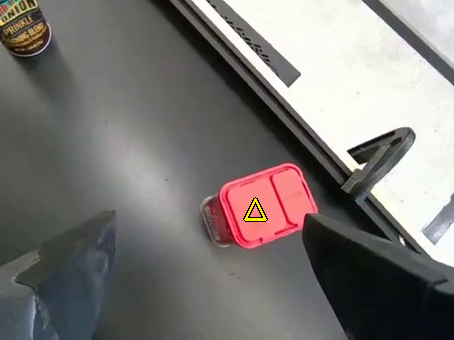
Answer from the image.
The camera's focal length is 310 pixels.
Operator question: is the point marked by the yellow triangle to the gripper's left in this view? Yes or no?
no
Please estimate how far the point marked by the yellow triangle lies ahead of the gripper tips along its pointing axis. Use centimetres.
Around 9.3 centimetres to go.
